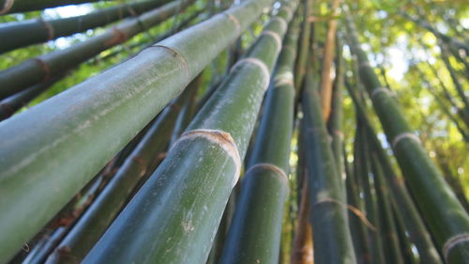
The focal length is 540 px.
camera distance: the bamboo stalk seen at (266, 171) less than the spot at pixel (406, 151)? yes
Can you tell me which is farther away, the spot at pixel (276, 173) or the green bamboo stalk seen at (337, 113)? The farther one is the green bamboo stalk seen at (337, 113).
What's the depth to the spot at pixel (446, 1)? Depth: 457 centimetres.
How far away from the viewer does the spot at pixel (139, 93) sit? Maybe 162 centimetres.
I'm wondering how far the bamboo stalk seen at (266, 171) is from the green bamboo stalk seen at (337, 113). It's about 149 centimetres.
